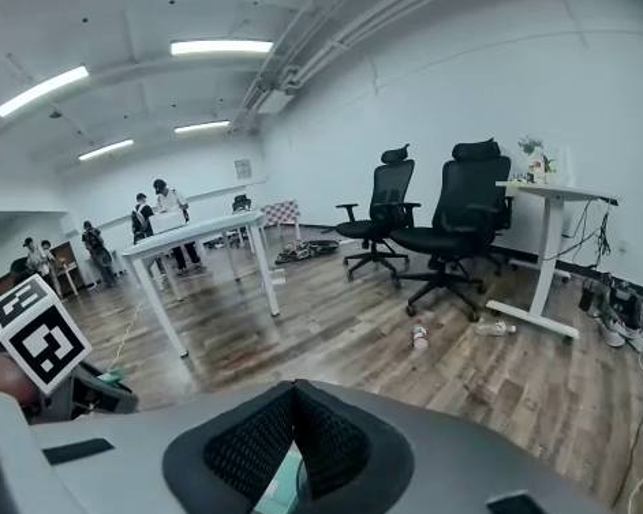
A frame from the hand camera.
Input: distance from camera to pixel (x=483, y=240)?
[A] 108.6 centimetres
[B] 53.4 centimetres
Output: A
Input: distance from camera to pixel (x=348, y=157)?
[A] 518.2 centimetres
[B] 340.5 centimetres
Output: B
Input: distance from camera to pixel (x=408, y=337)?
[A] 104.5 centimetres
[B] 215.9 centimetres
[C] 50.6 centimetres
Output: A
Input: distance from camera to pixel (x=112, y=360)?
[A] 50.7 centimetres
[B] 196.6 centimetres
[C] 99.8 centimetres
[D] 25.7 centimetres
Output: C
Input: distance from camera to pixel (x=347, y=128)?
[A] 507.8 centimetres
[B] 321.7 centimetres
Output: B
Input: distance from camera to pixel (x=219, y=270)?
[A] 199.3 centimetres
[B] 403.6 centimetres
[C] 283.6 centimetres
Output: C
